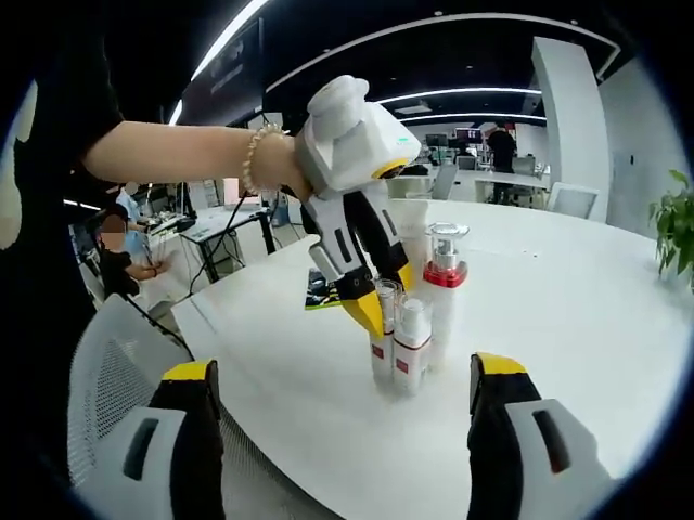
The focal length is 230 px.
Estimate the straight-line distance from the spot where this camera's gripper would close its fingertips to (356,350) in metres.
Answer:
0.18

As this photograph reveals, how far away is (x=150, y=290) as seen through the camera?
1193 millimetres

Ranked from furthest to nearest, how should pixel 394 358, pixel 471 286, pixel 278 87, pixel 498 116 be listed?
pixel 498 116
pixel 278 87
pixel 471 286
pixel 394 358

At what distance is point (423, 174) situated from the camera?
7.946ft

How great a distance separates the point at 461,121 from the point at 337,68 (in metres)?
3.70

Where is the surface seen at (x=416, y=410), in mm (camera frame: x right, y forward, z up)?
(76, 195, -158)

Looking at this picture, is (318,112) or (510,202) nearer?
(318,112)

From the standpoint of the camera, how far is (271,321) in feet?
1.26

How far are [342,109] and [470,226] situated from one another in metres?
0.69

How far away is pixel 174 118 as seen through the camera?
2.24m

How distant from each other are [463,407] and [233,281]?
578mm

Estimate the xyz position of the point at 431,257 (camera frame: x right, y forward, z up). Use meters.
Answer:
(0.087, 0.219, 0.003)

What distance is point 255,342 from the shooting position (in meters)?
0.33

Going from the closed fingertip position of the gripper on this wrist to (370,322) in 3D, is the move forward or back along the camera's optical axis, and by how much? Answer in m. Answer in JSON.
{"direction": "forward", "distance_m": 0.060}

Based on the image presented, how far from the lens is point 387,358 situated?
0.22 m

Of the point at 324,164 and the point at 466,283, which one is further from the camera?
the point at 466,283

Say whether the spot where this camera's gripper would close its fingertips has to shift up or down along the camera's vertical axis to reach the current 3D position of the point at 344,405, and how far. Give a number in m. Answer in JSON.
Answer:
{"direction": "down", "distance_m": 0.106}

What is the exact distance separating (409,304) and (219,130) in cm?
23.5

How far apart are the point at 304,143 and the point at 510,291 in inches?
15.94

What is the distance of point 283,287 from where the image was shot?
49.5 centimetres

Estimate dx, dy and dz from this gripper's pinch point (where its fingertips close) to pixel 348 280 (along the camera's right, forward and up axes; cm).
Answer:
(-0.8, 5.0, 4.0)

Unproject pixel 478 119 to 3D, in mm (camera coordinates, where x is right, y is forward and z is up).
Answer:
(3532, 4412, 3697)

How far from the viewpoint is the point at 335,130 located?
0.12m

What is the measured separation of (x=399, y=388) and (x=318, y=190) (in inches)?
8.48

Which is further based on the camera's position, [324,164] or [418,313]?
[418,313]

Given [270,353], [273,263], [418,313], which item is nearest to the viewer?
[418,313]

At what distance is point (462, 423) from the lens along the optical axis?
0.539 feet
